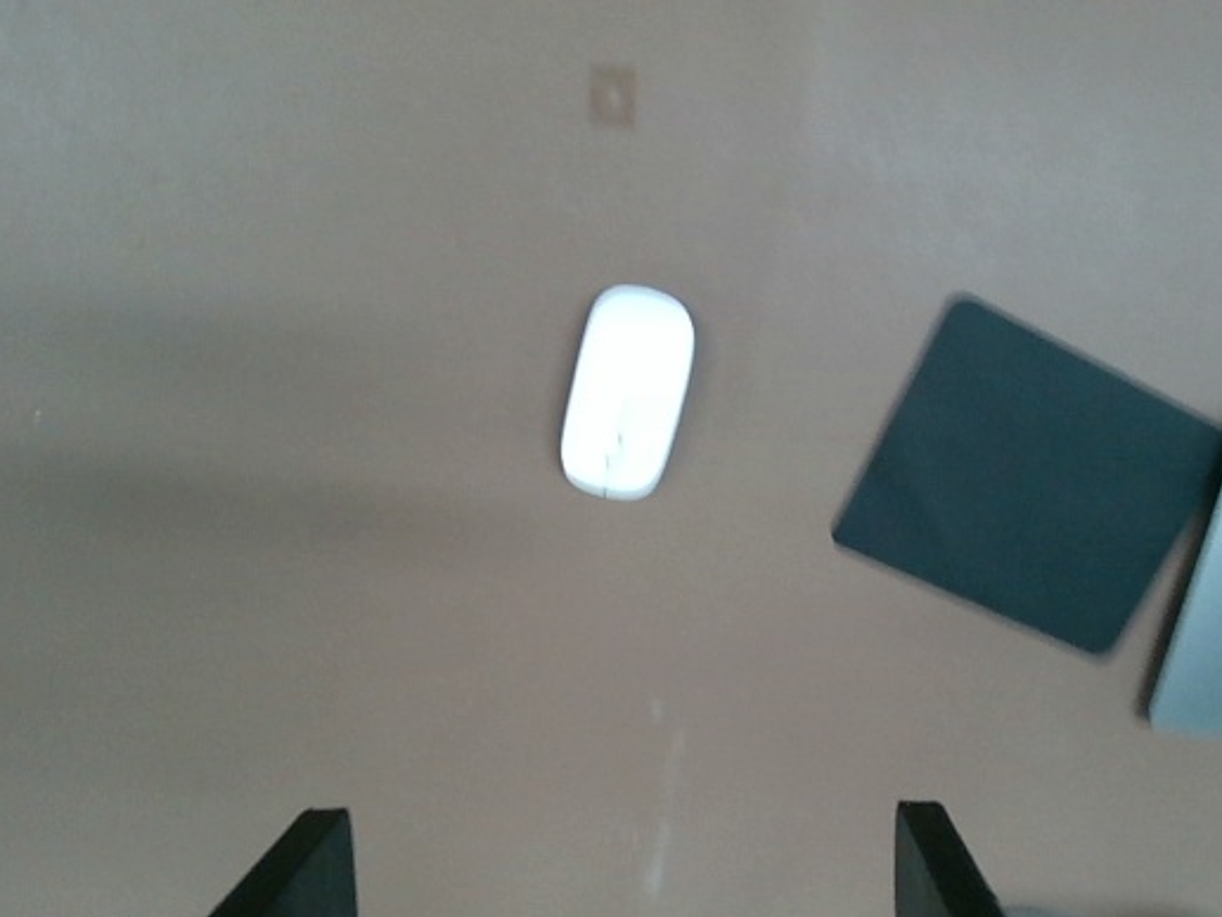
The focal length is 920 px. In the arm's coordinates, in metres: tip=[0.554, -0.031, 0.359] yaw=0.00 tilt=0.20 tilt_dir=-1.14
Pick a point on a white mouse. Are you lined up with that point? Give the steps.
White mouse: at (628, 387)
Going straight down, the gripper lands at: (612, 422)
Offset right in the picture ≈ 0.010 m
Offset up in the picture ≈ 0.019 m
Picture right, in the arm's axes = (cos(yaw), sin(yaw)) = (cos(0.00), sin(0.00)) = (1.000, 0.000)
Picture up, in the arm's axes = (-sin(yaw), cos(yaw)) = (0.000, 1.000)
Move = offset right × picture right + offset up × picture up = 0.010 × (1.000, 0.000) + 0.019 × (0.000, 1.000) = (0.010, 0.019) m
New position = tip + move = (0.554, -0.031) + (0.010, 0.019) = (0.564, -0.012) m
Distance to move = √(0.010² + 0.019²) = 0.021 m
Lined up (within 0.02 m)? 0.021 ≥ 0.02, so no
